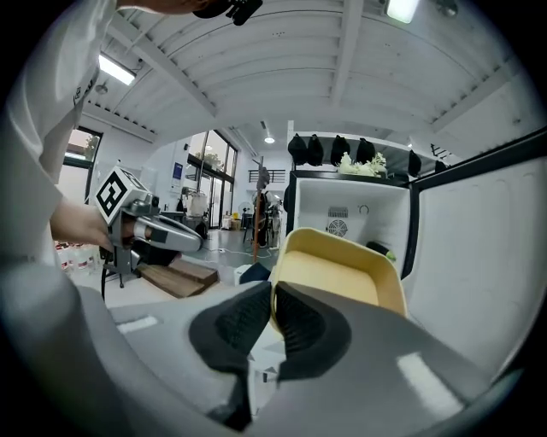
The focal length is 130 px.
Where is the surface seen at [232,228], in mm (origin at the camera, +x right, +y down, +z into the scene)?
(-1893, 489, 5544)

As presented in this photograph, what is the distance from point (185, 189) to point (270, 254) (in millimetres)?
3202

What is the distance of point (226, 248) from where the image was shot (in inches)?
110.22

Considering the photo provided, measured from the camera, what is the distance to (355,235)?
20.80 inches

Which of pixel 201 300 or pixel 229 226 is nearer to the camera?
pixel 201 300

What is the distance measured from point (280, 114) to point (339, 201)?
1840 millimetres

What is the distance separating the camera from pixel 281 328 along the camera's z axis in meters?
0.095

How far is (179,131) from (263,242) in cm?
320.3

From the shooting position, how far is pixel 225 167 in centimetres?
560.4

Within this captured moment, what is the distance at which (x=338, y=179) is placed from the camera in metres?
0.350

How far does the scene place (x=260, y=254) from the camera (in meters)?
2.714

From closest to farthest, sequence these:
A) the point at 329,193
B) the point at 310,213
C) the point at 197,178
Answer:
the point at 329,193 → the point at 310,213 → the point at 197,178

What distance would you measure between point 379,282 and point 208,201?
545.5 cm

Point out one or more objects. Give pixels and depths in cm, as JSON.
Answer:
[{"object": "container", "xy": [334, 271], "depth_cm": 15.0}]

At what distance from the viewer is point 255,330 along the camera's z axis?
0.082 m

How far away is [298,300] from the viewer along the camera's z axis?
77 millimetres

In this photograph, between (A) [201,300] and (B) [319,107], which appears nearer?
(A) [201,300]

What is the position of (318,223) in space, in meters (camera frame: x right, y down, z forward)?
(0.196, 0.027, 0.564)
